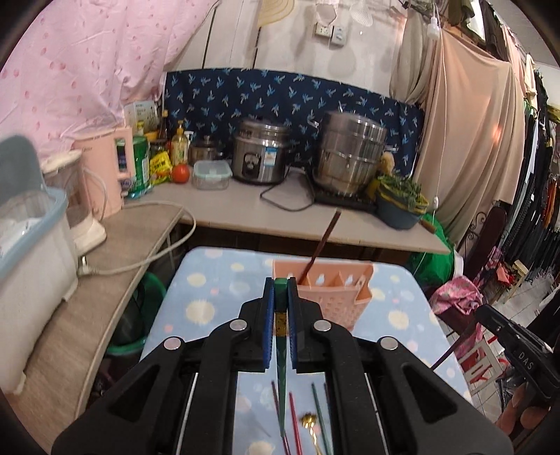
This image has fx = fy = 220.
Prompt: Is it the pink perforated utensil basket near column 332, row 294 or the spot at column 116, row 235 that's closer to the camera?
Response: pink perforated utensil basket near column 332, row 294

Prompt: Which sits closer to the camera, the counter near column 245, row 210 or the rice cooker near column 260, row 155, in this frame?
Response: counter

Prompt: Report the point-to-point distance between the pink perforated utensil basket near column 332, row 294 and the counter near column 245, row 210. Use cm. Digits only.
Response: 46.1

Prompt: Find the distance between the steel steamer pot near column 350, row 157 and the camera. Use cm. Digits only.
Response: 73.3

Prompt: Distance of the spot at column 329, row 142 from the lens in cm? Digits only.
Response: 76.1

